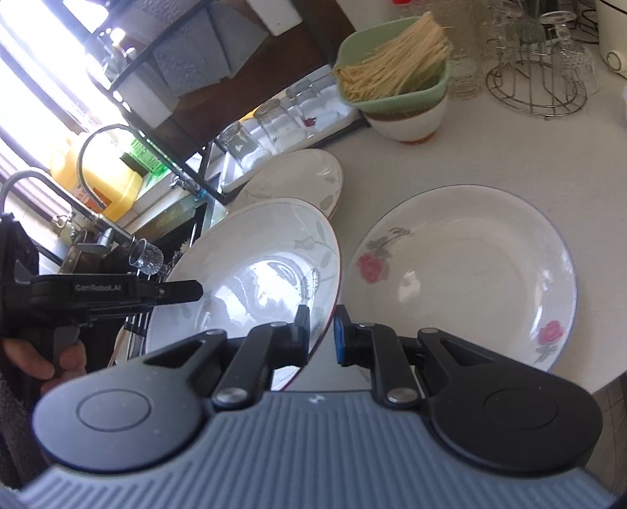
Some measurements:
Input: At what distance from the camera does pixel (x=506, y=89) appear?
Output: I'd say 319 millimetres.
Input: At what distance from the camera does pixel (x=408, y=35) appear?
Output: I'd say 240 millimetres.
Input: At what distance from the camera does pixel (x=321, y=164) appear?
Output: I'd say 381 millimetres.
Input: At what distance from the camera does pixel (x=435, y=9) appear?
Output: I'd say 294 millimetres.
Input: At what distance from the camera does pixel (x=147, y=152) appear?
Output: I'd say 611 millimetres.
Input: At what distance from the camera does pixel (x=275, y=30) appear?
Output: I'd say 297 millimetres.
